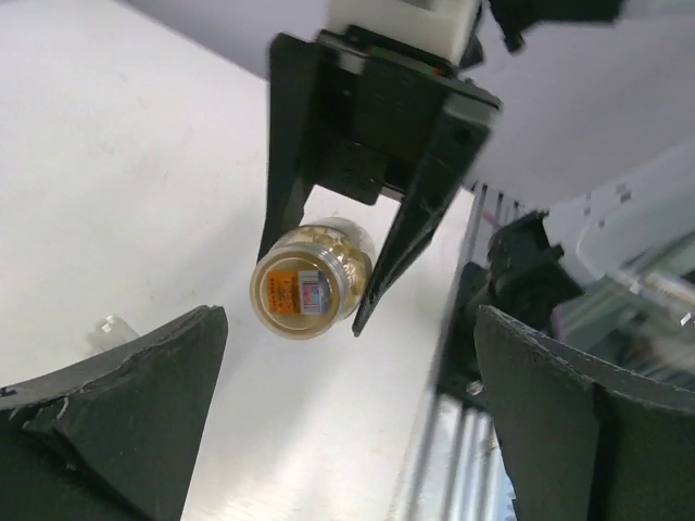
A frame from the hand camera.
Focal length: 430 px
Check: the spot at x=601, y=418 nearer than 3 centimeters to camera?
No.

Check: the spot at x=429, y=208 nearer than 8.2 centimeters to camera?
No.

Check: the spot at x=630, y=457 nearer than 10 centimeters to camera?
Yes.

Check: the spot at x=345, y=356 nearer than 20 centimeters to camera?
No.

